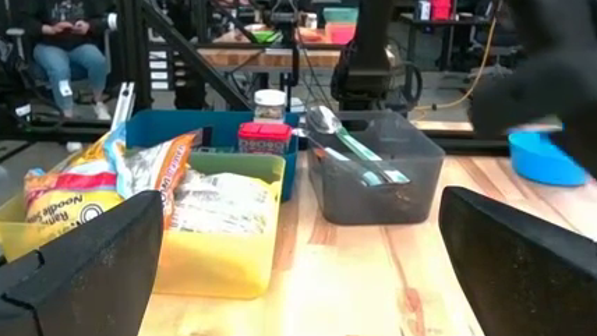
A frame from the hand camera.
Prompt: Roughly how far is the surface at (198,301) from the surface at (187,285) in the actual scene? I need it in metres. Answer in JSON.
Response: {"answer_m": 0.02}

Prompt: Guess how far the surface at (91,253) is from the lens. I need it in metres. Answer in JSON.
Response: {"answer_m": 0.07}

Prompt: Out of the surface at (419,9) and the surface at (187,285), which one is the farther away? Answer in JSON.
Response: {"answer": "surface at (419,9)"}

Prompt: Along the viewing direction, how far away is the surface at (530,82)? I need it in metres. Answer in JSON.
Response: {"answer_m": 0.20}

Prompt: what depth is the surface at (554,265) at
I need it in metres. Answer in JSON.
Response: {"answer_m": 0.08}

Prompt: Find the depth of the surface at (541,141). I need it in metres. Answer in JSON.
Response: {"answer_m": 0.70}

Prompt: Checking: how far is the surface at (198,301) from my camera right now? I need it in metres. Answer in JSON.
Response: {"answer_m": 0.40}

